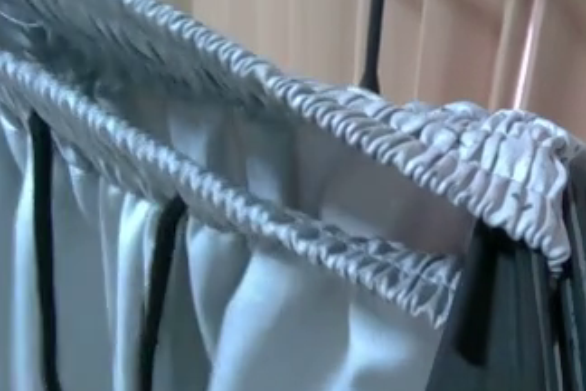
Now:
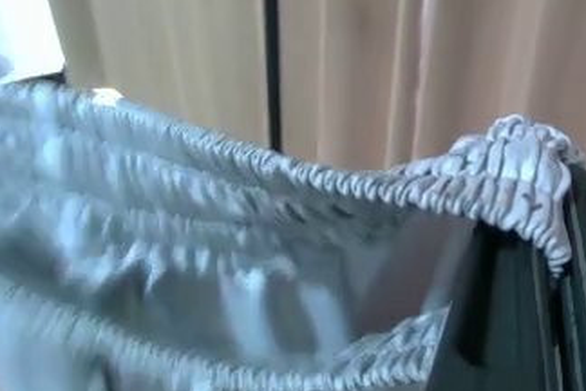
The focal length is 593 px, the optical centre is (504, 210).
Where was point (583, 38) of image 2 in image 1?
out of view
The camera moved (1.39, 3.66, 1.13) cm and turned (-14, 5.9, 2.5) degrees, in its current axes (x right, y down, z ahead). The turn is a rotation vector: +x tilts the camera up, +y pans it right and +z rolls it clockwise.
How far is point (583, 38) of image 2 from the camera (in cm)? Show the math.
In image 1: out of view, so can't triangulate
Depth ≈ 74.5 cm
